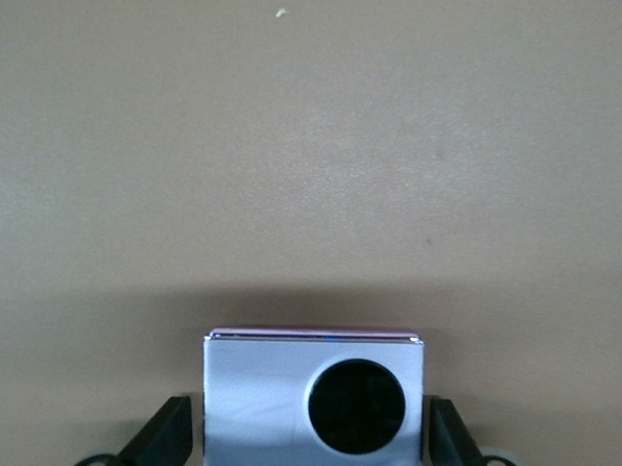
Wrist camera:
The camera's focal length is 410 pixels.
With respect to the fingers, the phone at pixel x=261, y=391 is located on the left.
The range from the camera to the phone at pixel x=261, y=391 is 13.4cm.
